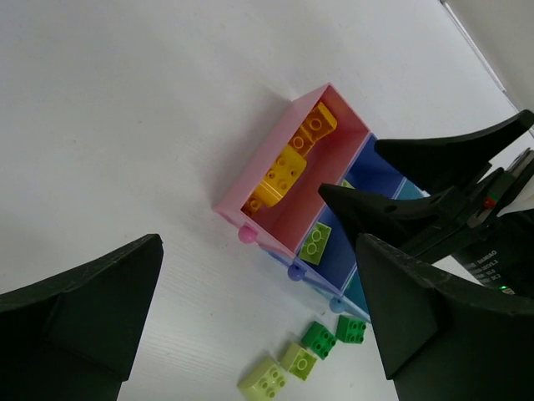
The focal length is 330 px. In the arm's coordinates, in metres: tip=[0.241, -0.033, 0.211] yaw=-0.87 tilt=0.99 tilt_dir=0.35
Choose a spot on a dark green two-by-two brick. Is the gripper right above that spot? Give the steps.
Dark green two-by-two brick: at (318, 338)
Going straight down, the gripper lands at: (168, 223)
Offset right in the image ≈ 0.175 m
Offset up in the image ≈ -0.144 m
Image right, in the arm's axes = (cos(yaw), sin(yaw)) = (cos(-0.87), sin(-0.87)) = (0.645, -0.764)
Image up, in the arm's axes = (-sin(yaw), cos(yaw)) = (0.764, 0.645)
Move = offset right · image right + offset up · image up = 0.175 · (0.645, -0.764) + (-0.144) · (0.764, 0.645) = (0.003, -0.227) m
New position = tip + move = (0.241, -0.033) + (0.003, -0.227) = (0.244, -0.260) m
Length of the move = √(0.003² + (-0.227)²) = 0.227 m
Lined up (within 0.02 m)? 0.227 ≥ 0.02, so no
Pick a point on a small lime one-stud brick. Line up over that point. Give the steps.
Small lime one-stud brick: at (297, 361)
Going straight down, the gripper lands at: (168, 223)
Offset right in the image ≈ 0.145 m
Offset up in the image ≈ -0.166 m
Image right, in the arm's axes = (cos(yaw), sin(yaw)) = (cos(-0.87), sin(-0.87)) = (0.645, -0.764)
Image up, in the arm's axes = (-sin(yaw), cos(yaw)) = (0.764, 0.645)
Move = offset right · image right + offset up · image up = 0.145 · (0.645, -0.764) + (-0.166) · (0.764, 0.645) = (-0.033, -0.218) m
New position = tip + move = (0.241, -0.033) + (-0.033, -0.218) = (0.208, -0.251) m
Length of the move = √((-0.033)² + (-0.218)²) = 0.220 m
Lined up to begin with (within 0.02 m)? 0.220 ≥ 0.02, so no
